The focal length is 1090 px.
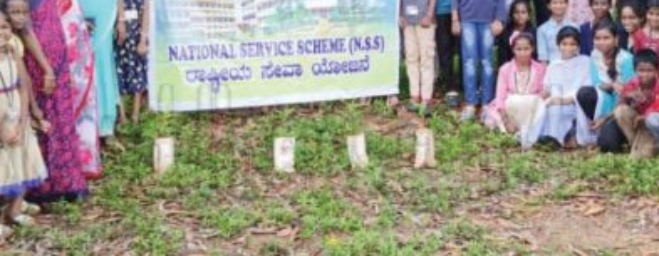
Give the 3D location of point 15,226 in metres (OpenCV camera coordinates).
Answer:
(-1.64, 0.52, 5.88)

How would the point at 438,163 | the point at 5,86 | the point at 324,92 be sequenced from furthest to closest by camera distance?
1. the point at 324,92
2. the point at 438,163
3. the point at 5,86

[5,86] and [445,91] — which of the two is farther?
[445,91]

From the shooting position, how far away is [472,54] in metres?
7.82

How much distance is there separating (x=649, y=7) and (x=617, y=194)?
4.78 feet

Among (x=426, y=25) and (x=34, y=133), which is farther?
(x=426, y=25)

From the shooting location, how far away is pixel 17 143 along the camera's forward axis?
5.70 m

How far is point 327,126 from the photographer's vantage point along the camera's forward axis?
25.7 ft

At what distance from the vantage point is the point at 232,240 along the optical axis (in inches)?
222

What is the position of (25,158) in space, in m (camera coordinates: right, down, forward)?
(-1.57, 0.15, 5.81)

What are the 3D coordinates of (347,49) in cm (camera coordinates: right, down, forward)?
(14, -61, 839)

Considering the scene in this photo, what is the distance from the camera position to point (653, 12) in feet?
22.5

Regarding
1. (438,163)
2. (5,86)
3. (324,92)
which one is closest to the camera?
(5,86)

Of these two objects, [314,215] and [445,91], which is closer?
[314,215]

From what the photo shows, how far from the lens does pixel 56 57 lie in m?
6.08

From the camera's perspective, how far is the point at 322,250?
5.37 metres

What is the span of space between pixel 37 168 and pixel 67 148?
30 cm

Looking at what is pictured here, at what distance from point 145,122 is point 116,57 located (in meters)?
0.51

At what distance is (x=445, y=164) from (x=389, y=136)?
840mm

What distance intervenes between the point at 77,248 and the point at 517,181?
2.54m

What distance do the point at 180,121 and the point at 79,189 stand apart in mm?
1780

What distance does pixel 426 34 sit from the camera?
7.99 metres

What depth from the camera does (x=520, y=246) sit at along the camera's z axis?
17.5 ft
